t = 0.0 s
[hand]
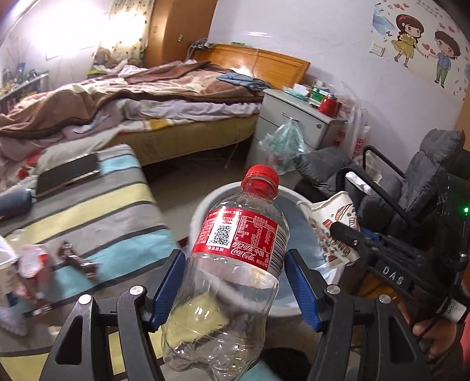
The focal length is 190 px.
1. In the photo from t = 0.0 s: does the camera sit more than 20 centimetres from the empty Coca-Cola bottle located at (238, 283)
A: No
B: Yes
A
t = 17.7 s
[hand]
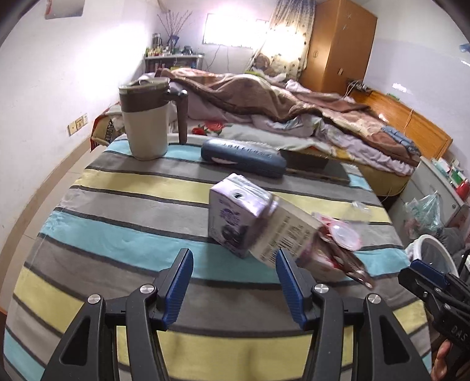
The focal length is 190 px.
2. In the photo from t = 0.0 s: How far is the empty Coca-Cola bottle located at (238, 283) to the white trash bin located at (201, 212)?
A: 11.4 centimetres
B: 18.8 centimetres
B
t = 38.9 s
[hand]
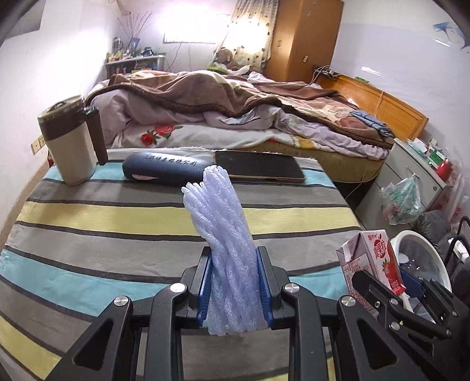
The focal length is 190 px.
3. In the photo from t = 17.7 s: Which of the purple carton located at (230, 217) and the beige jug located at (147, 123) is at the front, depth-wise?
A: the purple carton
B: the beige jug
A
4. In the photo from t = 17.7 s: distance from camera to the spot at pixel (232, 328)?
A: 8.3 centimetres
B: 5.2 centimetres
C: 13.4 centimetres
C
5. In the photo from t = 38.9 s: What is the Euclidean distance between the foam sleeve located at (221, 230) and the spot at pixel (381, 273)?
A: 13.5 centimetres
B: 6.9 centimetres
A
